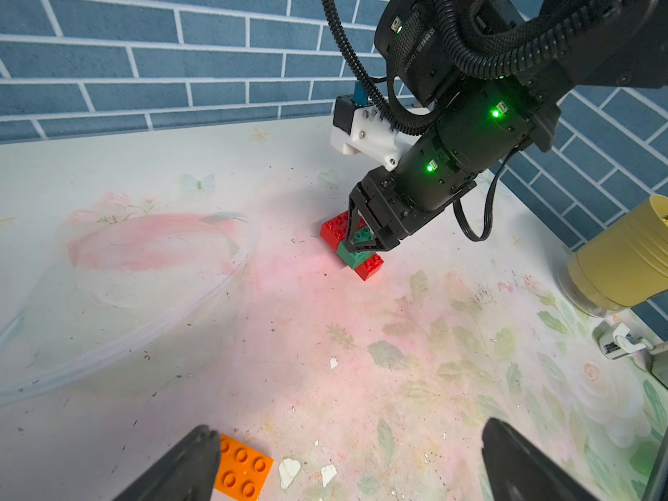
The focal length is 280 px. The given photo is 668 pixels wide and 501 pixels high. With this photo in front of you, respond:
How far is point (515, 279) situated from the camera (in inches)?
17.12

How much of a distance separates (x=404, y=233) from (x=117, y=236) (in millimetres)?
309

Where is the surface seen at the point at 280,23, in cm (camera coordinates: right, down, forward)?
(-7.7, -31.1, 43.8)

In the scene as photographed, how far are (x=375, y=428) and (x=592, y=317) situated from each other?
16.64 inches

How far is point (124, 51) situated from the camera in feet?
1.23

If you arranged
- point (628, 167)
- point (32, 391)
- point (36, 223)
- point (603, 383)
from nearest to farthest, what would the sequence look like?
point (32, 391) → point (36, 223) → point (603, 383) → point (628, 167)

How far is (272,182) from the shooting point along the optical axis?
16.65 inches

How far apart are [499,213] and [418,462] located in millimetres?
443

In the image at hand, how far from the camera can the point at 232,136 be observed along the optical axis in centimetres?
45.7

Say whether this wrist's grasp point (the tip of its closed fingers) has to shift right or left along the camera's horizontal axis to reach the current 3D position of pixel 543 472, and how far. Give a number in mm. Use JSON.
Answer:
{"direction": "right", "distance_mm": 45}

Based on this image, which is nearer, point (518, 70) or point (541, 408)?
point (518, 70)

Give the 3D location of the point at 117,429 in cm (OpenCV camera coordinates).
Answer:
(-17.3, 13.5, 22.8)

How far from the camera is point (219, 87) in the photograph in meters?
0.46

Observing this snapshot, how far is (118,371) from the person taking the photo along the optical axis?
0.25m

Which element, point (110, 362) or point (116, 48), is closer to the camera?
point (110, 362)

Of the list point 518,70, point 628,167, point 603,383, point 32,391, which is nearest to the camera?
point 518,70

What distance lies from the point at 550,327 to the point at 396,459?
1.015 ft

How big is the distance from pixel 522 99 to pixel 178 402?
1.093 ft

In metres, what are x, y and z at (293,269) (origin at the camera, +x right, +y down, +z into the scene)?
(-0.049, 0.024, 0.349)

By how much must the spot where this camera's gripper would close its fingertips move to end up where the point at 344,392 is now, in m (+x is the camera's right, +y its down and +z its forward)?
(0.006, 0.081, 0.189)

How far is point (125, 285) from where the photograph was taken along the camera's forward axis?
0.29m

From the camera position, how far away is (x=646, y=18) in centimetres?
11.1

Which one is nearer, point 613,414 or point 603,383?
point 613,414

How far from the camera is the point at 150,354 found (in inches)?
10.38

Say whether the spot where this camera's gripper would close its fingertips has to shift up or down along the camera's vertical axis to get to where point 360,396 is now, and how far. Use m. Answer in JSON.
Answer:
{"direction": "down", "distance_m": 0.086}

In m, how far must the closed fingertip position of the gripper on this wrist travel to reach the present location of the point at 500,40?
0.19

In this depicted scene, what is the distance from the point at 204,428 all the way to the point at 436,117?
0.23 m
